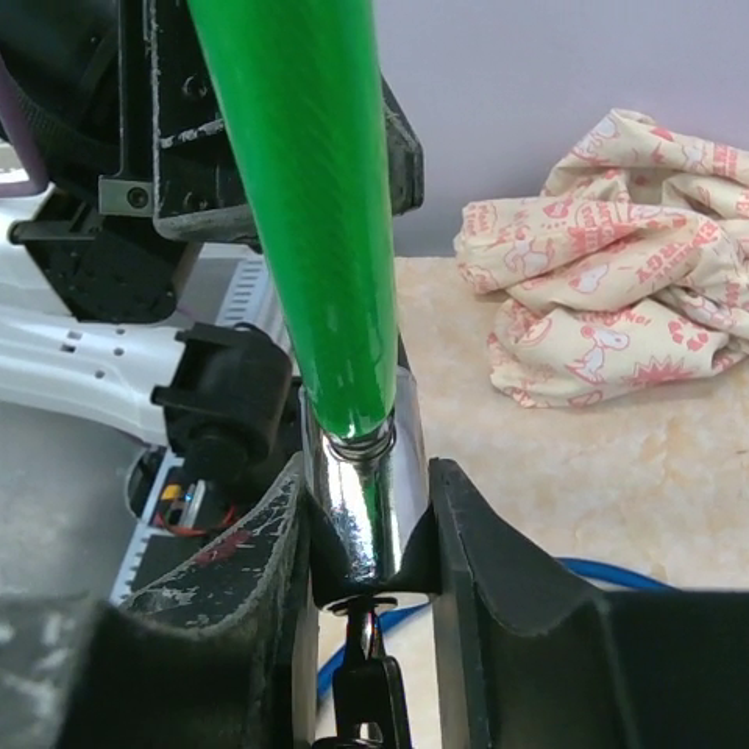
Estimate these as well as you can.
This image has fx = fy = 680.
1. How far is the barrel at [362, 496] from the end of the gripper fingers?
Approx. 33 millimetres.
